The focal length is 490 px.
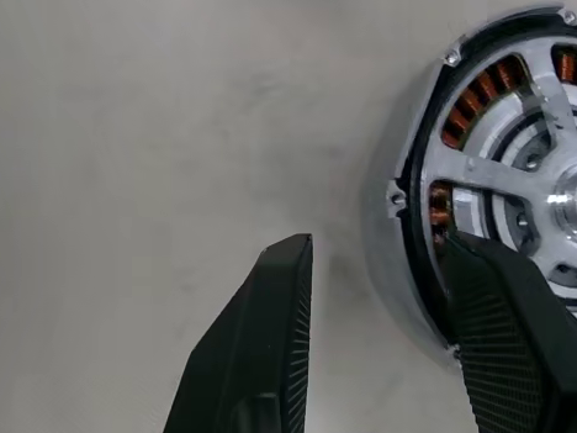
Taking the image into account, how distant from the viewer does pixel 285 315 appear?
0.225 feet

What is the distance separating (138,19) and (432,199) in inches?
3.13

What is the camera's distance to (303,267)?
84 millimetres

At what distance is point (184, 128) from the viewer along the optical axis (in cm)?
11.4

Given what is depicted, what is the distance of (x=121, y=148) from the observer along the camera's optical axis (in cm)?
11.2

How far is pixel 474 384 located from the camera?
7.8 cm

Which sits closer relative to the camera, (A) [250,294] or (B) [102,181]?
(A) [250,294]

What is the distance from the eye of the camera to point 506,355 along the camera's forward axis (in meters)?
0.07

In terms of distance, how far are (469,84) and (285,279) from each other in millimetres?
62

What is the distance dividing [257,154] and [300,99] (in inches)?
0.69

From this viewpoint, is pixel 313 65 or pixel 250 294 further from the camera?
pixel 313 65

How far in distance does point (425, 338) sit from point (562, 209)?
41 millimetres

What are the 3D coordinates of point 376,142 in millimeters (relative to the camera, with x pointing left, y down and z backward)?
(-22, -19, -120)

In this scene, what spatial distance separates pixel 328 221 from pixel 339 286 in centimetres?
1.6

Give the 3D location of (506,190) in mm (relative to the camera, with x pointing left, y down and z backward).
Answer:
(-46, -5, -100)

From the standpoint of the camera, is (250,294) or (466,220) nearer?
(250,294)

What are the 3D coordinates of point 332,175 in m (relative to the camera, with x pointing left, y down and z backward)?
(-0.011, -0.010, -0.118)

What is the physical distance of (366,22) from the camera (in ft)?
0.40

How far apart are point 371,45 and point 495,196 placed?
0.05m

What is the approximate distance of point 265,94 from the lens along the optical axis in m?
0.12

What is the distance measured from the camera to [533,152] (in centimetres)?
10.4
